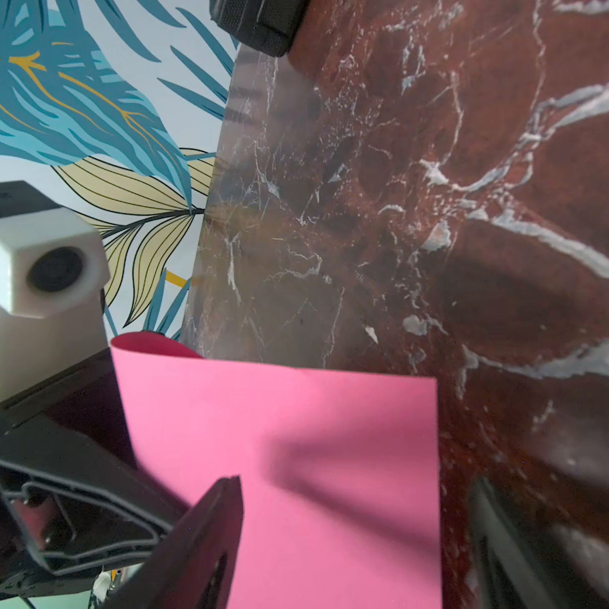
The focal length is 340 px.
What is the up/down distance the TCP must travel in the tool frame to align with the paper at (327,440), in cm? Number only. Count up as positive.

1.7

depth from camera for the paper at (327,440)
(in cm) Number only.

9.0

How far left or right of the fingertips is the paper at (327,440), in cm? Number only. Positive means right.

-0.7

